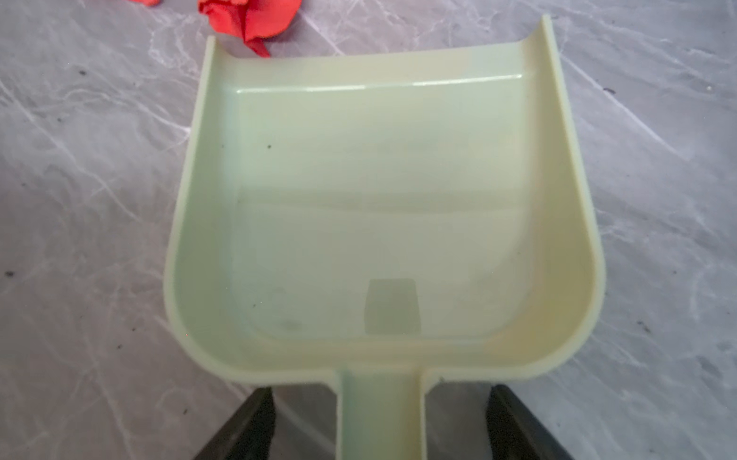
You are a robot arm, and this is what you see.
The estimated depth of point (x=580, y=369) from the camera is 0.10 m.
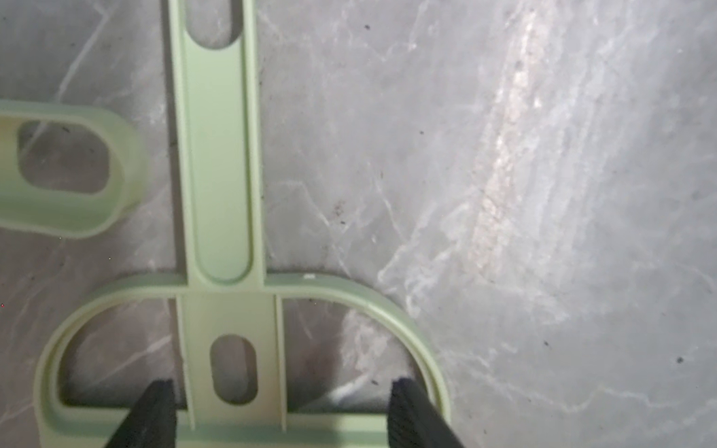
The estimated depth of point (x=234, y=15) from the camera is 0.10 m.
